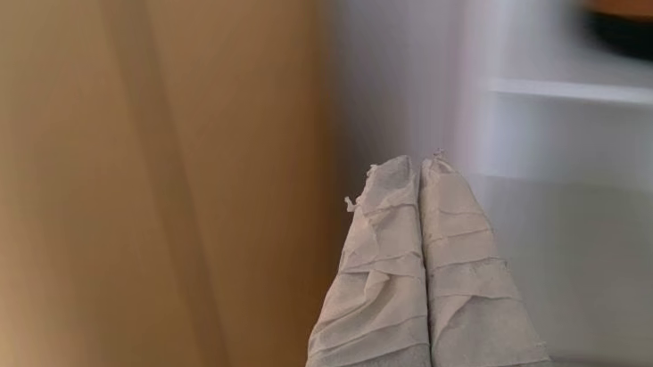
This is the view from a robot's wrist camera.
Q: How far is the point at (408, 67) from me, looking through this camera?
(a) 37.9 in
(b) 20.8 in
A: b
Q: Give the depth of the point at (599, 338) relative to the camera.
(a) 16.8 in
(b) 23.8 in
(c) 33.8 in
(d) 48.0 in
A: c
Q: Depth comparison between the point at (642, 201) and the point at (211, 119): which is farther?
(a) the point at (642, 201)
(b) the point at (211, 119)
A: a
